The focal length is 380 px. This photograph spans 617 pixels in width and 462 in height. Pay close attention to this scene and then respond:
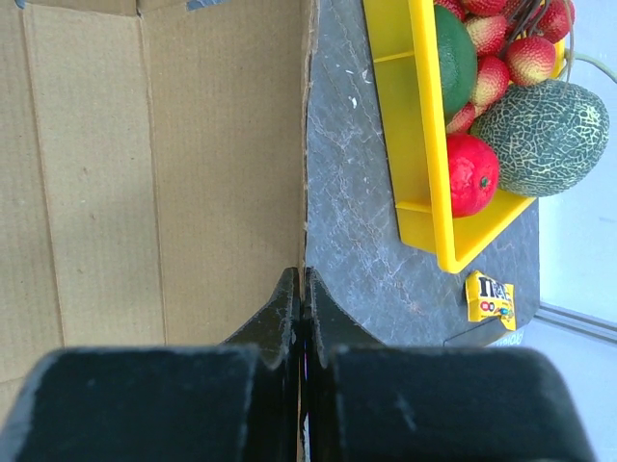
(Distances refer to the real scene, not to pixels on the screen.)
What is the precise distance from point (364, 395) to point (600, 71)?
61.9 centimetres

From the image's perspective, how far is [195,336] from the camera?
219 mm

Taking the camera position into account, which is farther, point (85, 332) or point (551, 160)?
point (551, 160)

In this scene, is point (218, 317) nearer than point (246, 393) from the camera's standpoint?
No

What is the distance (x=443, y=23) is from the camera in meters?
0.268

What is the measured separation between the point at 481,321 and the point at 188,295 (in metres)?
0.457

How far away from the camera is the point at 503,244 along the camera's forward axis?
53.7 centimetres

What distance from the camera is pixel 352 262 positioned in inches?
13.10

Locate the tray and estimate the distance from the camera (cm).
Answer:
(420, 144), 29.3 cm

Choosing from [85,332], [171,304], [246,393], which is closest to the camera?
[246,393]

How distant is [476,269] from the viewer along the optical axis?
0.492 metres

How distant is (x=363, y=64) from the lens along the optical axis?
29.9 centimetres

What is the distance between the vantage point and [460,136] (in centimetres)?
31.7

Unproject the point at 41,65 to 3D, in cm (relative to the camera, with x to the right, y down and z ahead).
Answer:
(-11.6, -7.3, 16.3)

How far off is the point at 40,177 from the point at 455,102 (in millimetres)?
272

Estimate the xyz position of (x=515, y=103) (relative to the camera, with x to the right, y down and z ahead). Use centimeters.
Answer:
(19.2, -11.8, 34.3)

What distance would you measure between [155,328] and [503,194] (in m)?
0.365

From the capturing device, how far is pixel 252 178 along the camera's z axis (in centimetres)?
19.9
